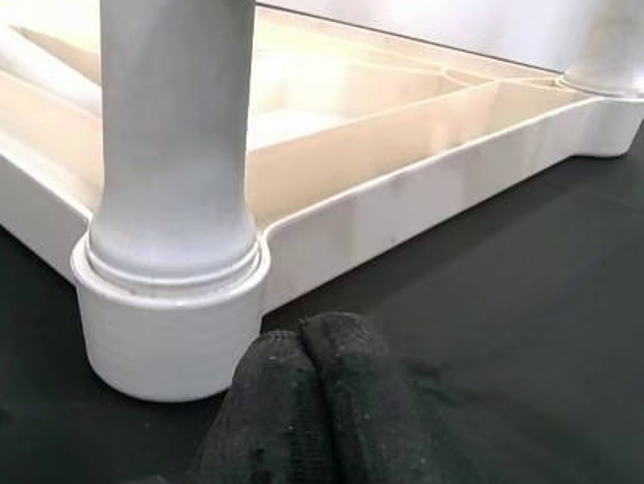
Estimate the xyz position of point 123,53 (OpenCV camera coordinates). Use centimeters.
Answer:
(-4.6, -4.4, 14.7)

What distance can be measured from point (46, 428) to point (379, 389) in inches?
5.09

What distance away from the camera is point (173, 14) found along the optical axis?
0.463 feet

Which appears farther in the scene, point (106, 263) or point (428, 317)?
point (428, 317)

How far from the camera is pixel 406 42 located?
487 millimetres

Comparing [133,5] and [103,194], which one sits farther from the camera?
[103,194]

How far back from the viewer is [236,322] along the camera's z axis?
0.577 feet

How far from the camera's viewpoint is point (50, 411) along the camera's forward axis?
17.1cm

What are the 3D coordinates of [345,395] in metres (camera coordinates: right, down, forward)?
(0.003, 0.017, 0.071)

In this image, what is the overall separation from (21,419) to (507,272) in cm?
20.2

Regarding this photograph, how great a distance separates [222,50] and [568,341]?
16.6cm

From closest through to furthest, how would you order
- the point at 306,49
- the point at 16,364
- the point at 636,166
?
the point at 16,364 < the point at 636,166 < the point at 306,49

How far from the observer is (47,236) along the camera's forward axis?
0.219 metres

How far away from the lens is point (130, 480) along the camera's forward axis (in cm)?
15.4

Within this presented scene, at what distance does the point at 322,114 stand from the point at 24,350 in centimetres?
27.8

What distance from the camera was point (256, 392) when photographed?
0.073 metres

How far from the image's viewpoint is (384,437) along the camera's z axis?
0.211 feet

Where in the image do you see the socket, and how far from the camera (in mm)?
(170,328), 168 mm
